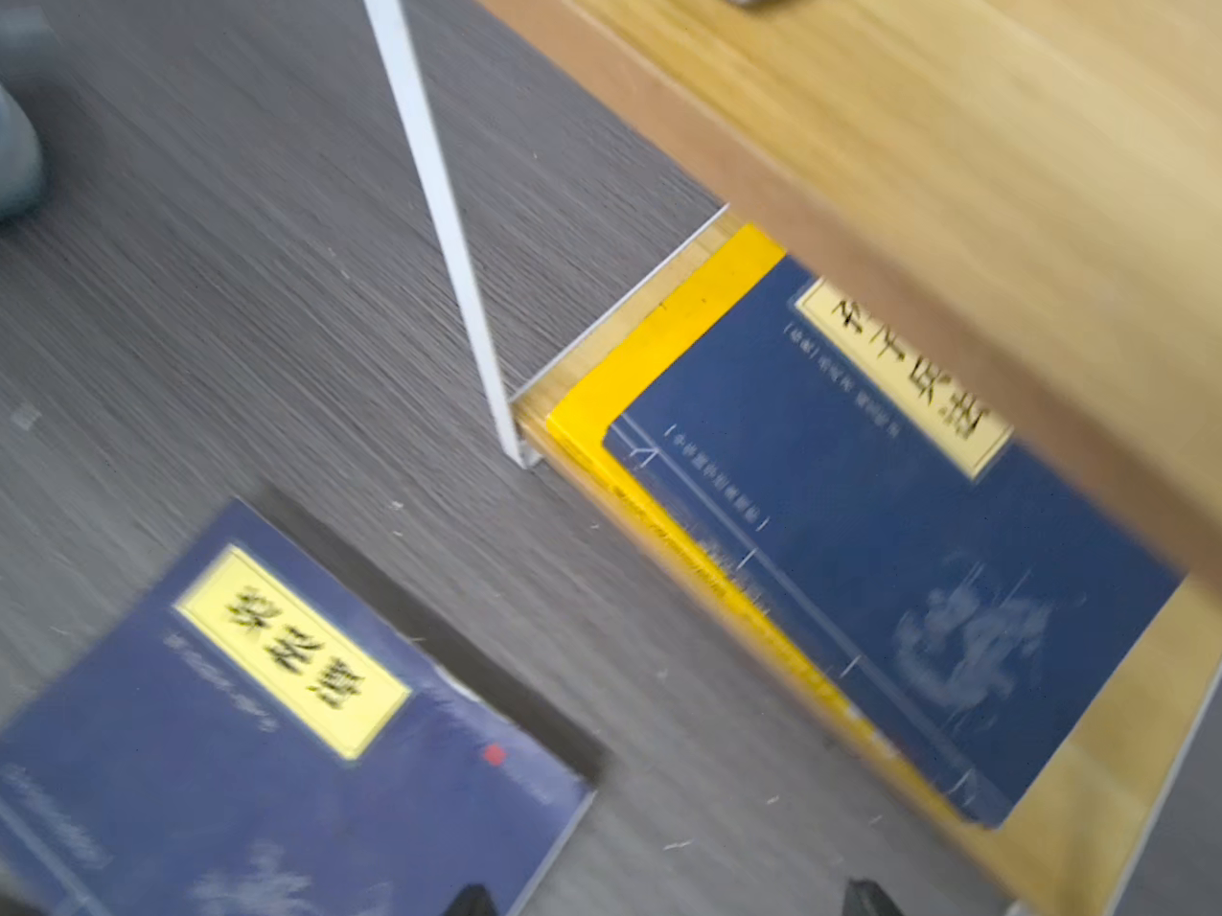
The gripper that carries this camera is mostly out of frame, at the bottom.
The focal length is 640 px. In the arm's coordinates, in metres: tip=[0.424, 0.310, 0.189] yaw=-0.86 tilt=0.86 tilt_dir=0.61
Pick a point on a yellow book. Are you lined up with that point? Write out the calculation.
Yellow book: pixel (659, 344)
Going straight down, the gripper lands at: (617, 860)
Error right in the image ≈ 0.011 m
Error up in the image ≈ 0.183 m
Image right, in the arm's axes = (cos(yaw), sin(yaw)) = (cos(-0.86), sin(-0.86)) = (0.652, -0.758)
Image up, in the arm's axes = (-sin(yaw), cos(yaw)) = (0.758, 0.652)
Move = error right × image right + error up × image up = 0.011 × (0.652, -0.758) + 0.183 × (0.758, 0.652) = (0.146, 0.111) m
Target = tip + move = (0.424, 0.310) + (0.146, 0.111) = (0.570, 0.421) m
Distance to move = √(0.146² + 0.111²) = 0.183 m
Lined up (within 0.02 m)? 0.183 ≥ 0.02, so no
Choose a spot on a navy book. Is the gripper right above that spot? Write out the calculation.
Navy book: pixel (889, 560)
Going straight down, the gripper lands at: (617, 860)
Error right in the image ≈ 0.092 m
Error up in the image ≈ 0.091 m
Image right, in the arm's axes = (cos(yaw), sin(yaw)) = (cos(-0.86), sin(-0.86)) = (0.652, -0.758)
Image up, in the arm's axes = (-sin(yaw), cos(yaw)) = (0.758, 0.652)
Move = error right × image right + error up × image up = 0.092 × (0.652, -0.758) + 0.091 × (0.758, 0.652) = (0.129, -0.010) m
Target = tip + move = (0.424, 0.310) + (0.129, -0.010) = (0.553, 0.300) m
Distance to move = √(0.129² + (-0.010)²) = 0.129 m
Lined up (within 0.02 m)? 0.129 ≥ 0.02, so no
